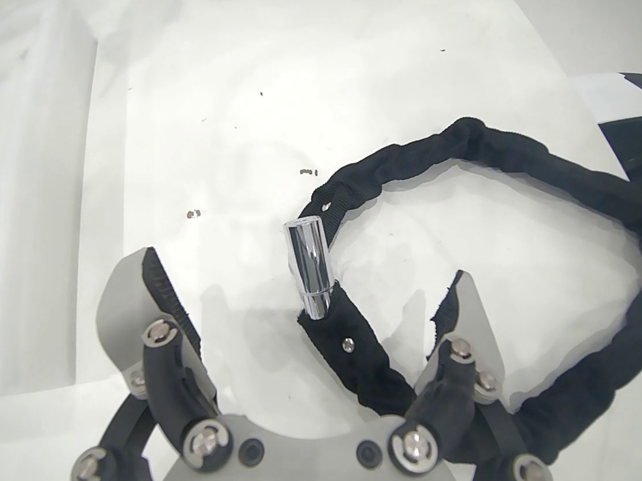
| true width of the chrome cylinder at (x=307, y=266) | 0.019 metres. |
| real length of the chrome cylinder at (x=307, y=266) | 0.050 metres. |
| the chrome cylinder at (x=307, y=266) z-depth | 0.127 metres. |
